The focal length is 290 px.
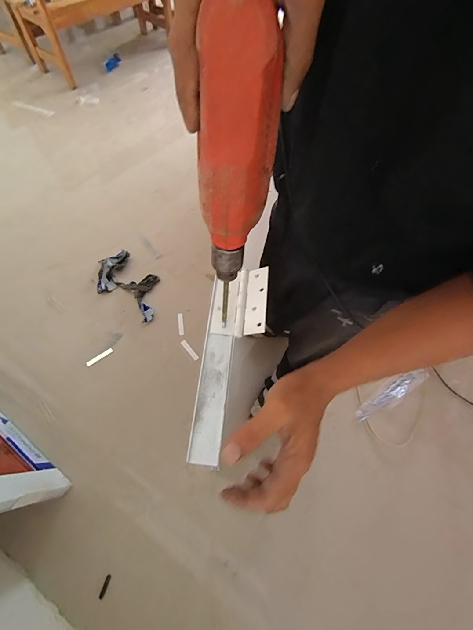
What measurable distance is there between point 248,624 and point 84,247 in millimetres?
1582

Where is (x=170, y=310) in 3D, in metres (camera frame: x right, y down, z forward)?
(-0.289, -0.018, 1.287)

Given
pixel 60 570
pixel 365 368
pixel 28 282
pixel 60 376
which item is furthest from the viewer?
pixel 28 282

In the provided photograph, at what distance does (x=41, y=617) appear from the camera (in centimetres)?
80.4

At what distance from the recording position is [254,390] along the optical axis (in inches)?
43.93

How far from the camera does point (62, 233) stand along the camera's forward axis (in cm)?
146.4

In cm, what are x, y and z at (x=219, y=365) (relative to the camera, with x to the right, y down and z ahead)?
(-2.2, 6.3, 36.3)

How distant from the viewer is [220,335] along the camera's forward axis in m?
0.380

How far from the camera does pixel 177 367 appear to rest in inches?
47.96

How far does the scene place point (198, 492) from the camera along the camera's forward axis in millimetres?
995

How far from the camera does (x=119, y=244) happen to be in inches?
56.81

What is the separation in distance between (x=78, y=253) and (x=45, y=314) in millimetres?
341

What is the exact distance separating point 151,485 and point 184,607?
0.344 meters

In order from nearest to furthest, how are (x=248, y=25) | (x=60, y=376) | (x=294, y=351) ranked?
(x=248, y=25) < (x=294, y=351) < (x=60, y=376)

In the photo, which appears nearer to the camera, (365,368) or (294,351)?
(365,368)

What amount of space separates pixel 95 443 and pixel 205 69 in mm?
1190

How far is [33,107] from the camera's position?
2032 millimetres

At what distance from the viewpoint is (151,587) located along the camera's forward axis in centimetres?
88.7

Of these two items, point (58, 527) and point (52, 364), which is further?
point (52, 364)

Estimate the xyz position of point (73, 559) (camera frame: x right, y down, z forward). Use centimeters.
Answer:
(-49.3, 74.2, 88.8)

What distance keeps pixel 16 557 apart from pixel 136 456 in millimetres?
399

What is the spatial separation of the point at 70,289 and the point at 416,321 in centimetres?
138.2
